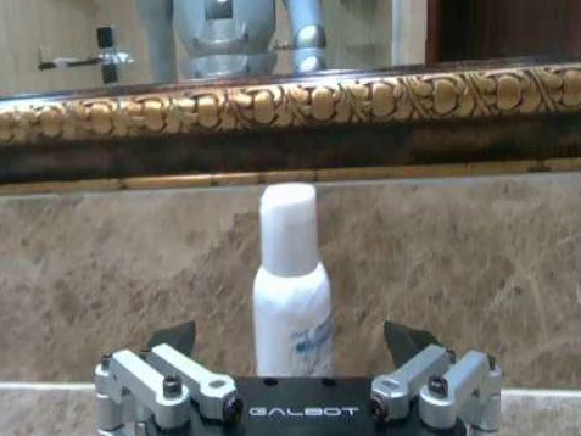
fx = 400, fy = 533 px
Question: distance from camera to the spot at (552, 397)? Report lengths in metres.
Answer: 0.299 m

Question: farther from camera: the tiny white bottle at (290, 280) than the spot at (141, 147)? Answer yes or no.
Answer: No

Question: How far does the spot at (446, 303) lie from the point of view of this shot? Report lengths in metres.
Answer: 0.296 m

